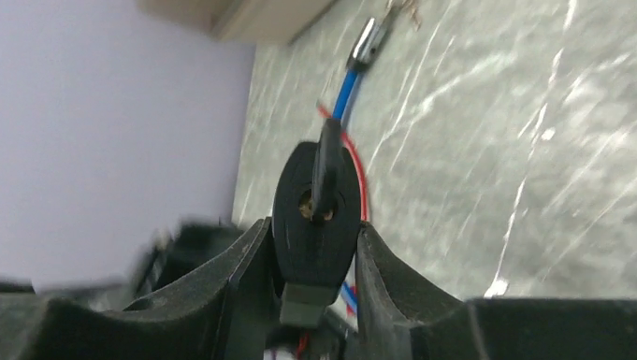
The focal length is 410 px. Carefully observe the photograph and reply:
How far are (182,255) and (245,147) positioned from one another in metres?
0.480

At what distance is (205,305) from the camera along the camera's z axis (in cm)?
7.0

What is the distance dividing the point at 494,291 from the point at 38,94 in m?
0.621

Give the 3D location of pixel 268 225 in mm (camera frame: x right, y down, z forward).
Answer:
(-16, 15, 132)

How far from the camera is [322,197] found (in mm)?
118

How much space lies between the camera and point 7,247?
59.5 cm

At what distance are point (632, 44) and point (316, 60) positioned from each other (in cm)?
36.1

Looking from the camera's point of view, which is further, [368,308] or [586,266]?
[586,266]

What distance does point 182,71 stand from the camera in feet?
2.179

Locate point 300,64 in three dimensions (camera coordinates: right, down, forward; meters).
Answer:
(-0.025, -0.163, 0.573)

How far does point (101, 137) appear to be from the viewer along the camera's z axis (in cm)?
62.6

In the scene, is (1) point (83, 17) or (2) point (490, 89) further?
(1) point (83, 17)

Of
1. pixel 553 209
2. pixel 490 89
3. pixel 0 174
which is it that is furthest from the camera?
pixel 0 174

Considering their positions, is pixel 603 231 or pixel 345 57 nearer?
pixel 603 231

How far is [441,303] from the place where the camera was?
2.90 inches

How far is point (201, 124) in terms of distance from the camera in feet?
2.313

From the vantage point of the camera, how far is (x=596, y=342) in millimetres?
30

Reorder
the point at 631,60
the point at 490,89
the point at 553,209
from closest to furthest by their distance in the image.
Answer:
the point at 631,60 < the point at 553,209 < the point at 490,89

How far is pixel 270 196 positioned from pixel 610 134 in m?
0.463

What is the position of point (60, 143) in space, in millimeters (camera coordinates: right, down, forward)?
(-376, -53, 598)

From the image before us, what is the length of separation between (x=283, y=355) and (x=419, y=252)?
29.3cm

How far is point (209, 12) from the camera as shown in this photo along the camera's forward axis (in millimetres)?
509

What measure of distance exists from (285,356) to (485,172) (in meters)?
0.394
